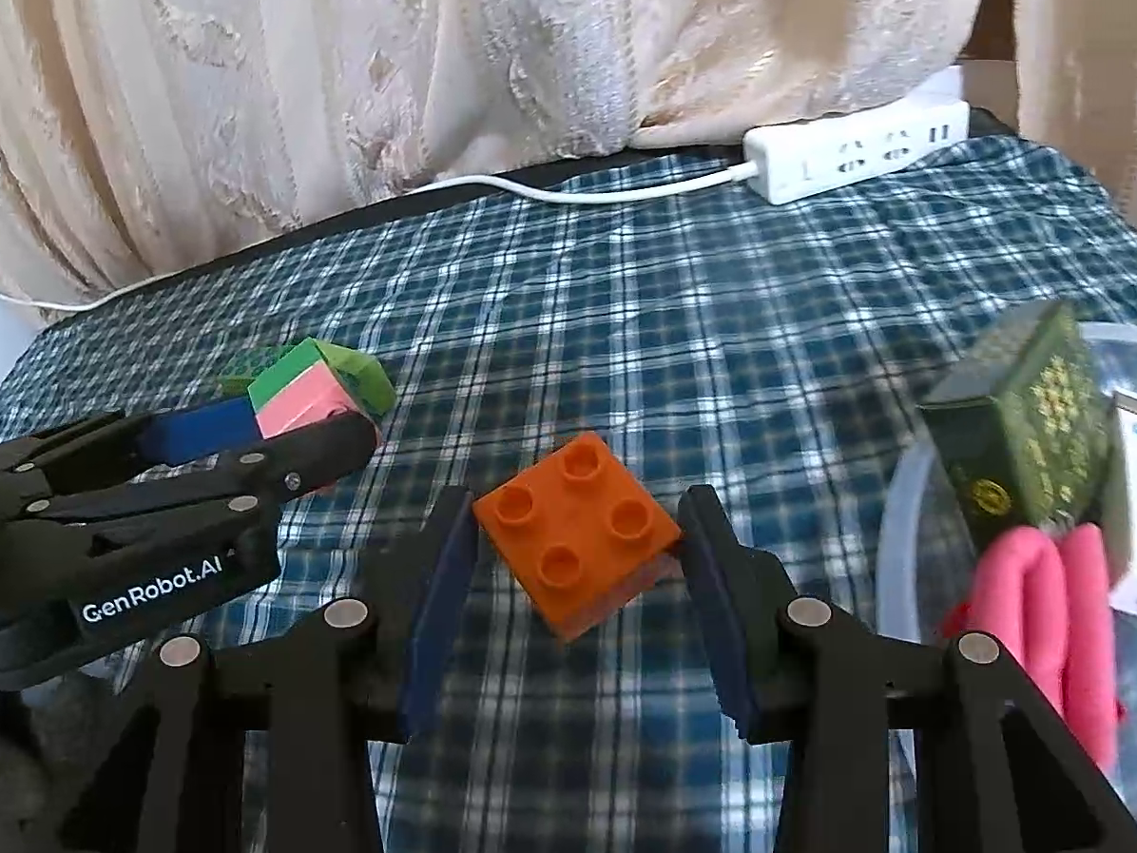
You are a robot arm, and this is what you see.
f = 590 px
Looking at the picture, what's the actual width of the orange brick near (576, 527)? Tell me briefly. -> Best guess: 3.0 cm.
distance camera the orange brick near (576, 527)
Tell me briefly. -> I'd estimate 10.8 cm.
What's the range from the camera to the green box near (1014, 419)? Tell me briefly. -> 12.7 cm.
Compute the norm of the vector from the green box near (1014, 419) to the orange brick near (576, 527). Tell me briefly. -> Around 12.0 cm.
